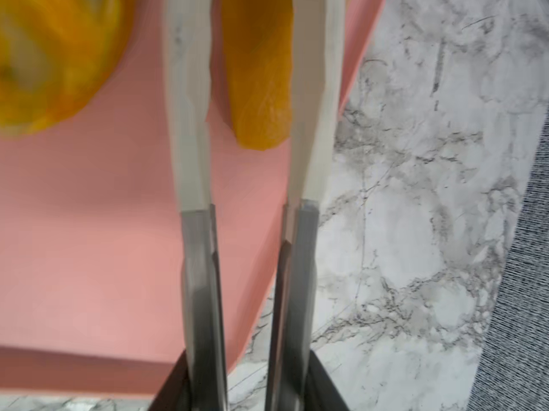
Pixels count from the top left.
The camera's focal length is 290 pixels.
TCP advance needed to reach the pink tray located at (18, 251) (centimeters) = 3.8
Up/down to aim the fingers at the pink tray located at (18, 251) (camera frame) = up
side shift to align with the pink tray located at (18, 251) (centimeters; use signs: + is right) = -9.7
